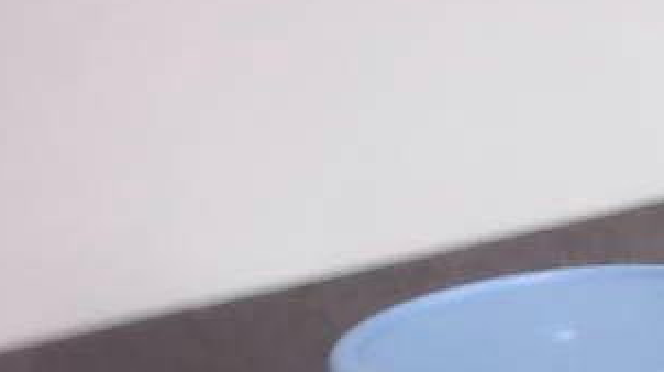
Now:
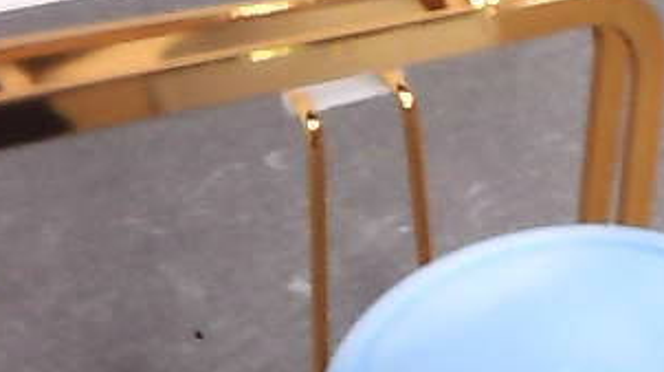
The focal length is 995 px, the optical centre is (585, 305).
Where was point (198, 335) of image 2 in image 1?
out of view
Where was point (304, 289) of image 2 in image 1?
out of view
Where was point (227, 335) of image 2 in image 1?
out of view
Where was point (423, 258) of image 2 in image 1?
out of view
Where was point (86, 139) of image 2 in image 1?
out of view
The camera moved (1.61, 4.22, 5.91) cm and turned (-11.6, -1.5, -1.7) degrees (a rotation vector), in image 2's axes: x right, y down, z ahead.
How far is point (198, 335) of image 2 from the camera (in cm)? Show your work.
In image 1: out of view, so can't triangulate
Estimated depth ≈ 34.1 cm
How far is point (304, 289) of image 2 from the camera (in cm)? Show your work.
In image 1: out of view, so can't triangulate
Estimated depth ≈ 36.2 cm
